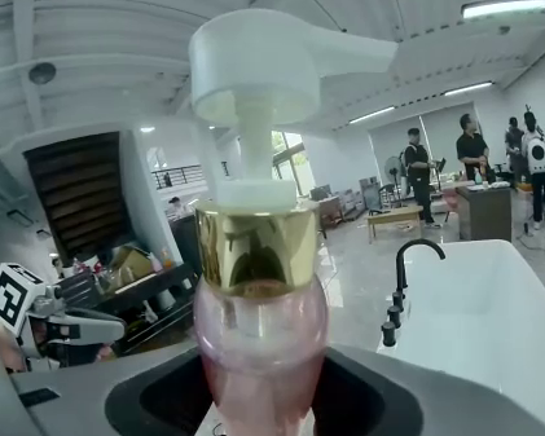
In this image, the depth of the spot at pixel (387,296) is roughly 171.1 centimeters.
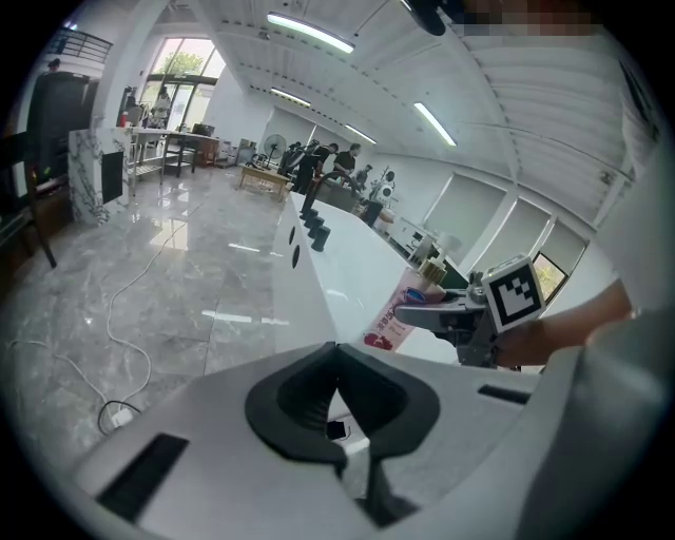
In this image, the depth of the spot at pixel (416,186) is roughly 452.6 centimeters.
